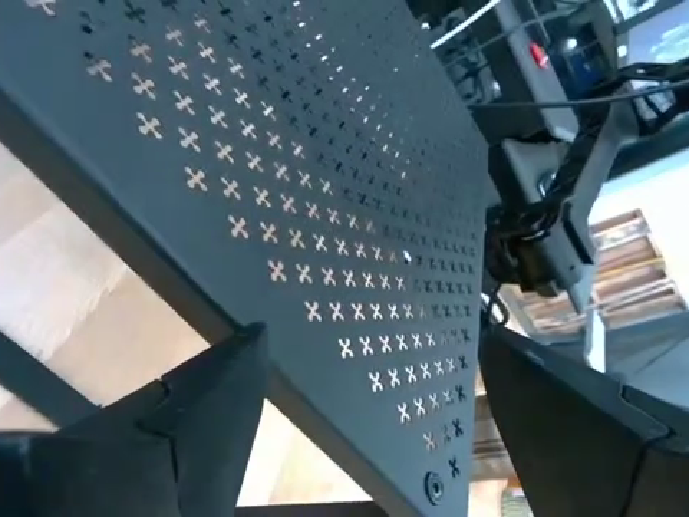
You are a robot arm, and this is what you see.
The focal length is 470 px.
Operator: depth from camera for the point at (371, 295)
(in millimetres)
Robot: 155
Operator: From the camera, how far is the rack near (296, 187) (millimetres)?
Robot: 143
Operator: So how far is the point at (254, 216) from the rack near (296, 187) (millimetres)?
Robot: 24
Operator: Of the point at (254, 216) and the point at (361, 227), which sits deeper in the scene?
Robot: point at (361, 227)
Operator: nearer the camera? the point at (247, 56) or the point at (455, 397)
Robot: point at (247, 56)
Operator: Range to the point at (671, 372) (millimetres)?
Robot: 1722
